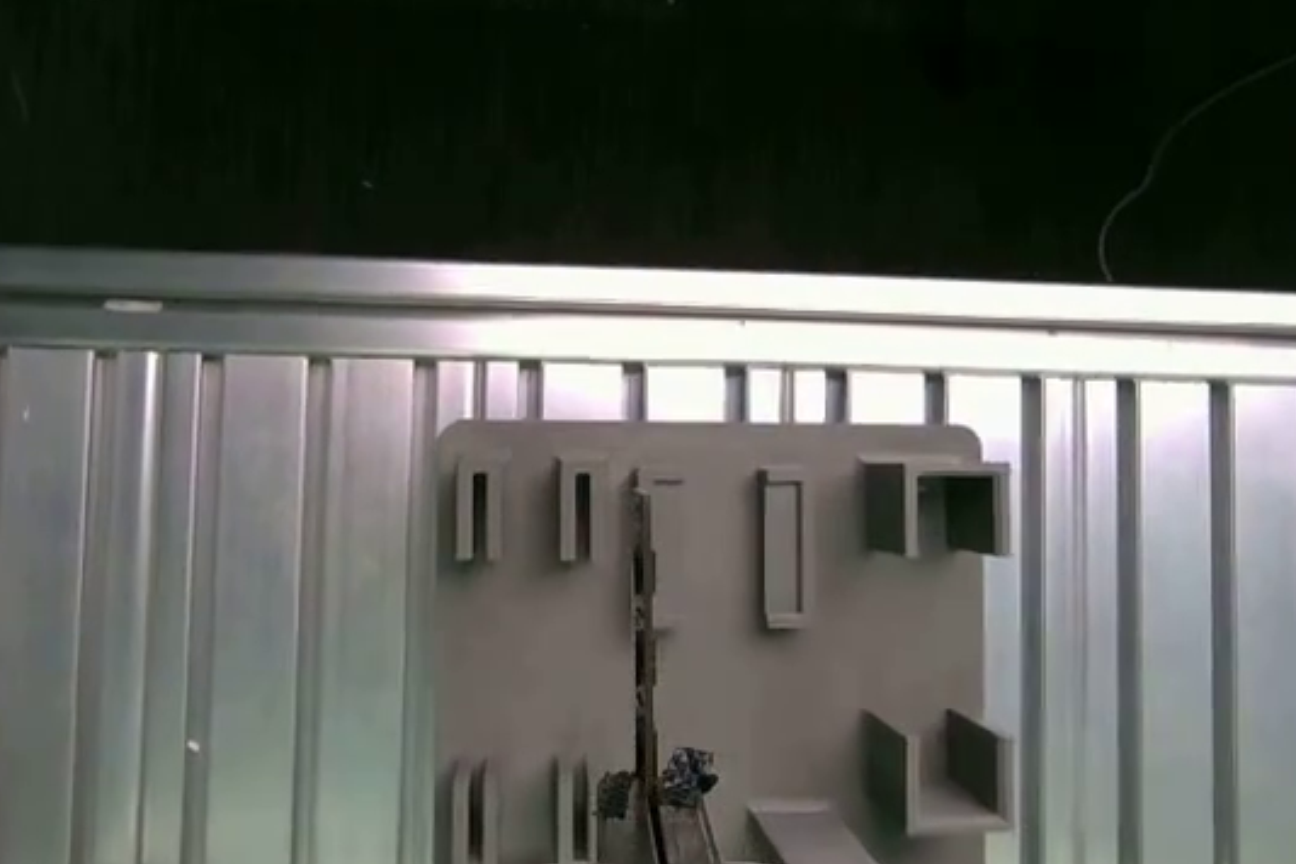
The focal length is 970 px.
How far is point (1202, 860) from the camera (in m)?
0.37
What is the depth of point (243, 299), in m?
0.36
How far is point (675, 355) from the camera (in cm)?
37.0
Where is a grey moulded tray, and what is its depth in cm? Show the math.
Position in the image: (819, 549)
Edges: (435, 663), (981, 668)
Span in pixels = √((981 − 435)² + (668 − 663)²) = 546 px
Actual span ≈ 20.6 cm
Distance = focal length × actual span / span in pixels = 970 × 20.6 / 546 = 36.6 cm
